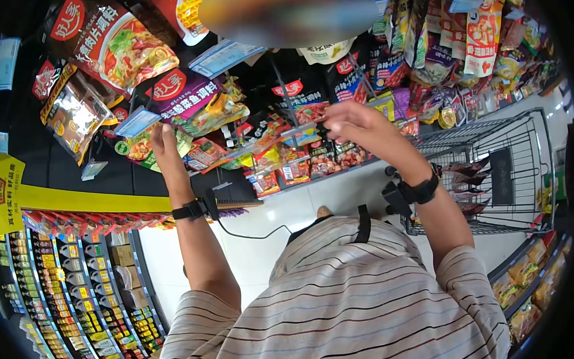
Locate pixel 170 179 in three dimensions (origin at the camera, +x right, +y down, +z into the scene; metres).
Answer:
(-0.232, 0.002, 0.353)

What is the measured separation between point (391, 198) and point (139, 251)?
264.4 cm

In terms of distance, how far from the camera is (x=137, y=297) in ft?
4.982

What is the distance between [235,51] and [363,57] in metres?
0.489

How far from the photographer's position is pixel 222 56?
0.184 metres

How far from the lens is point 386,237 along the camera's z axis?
36.4 centimetres

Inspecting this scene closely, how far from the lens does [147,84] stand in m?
0.286

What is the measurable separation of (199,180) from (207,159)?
0.459 feet

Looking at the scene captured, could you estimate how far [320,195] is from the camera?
1.343 metres

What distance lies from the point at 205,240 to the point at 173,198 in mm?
105

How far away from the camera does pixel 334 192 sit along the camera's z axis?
129.9 cm

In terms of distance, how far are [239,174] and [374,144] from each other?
1.041 m

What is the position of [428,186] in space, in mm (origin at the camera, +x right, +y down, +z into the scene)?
(220, 13, 257)

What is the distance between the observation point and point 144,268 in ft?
5.902

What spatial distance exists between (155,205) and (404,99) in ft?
3.515

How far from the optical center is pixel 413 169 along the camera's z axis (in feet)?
0.871

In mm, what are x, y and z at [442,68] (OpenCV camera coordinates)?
(591, -398, 492)

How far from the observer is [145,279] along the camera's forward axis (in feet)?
5.776
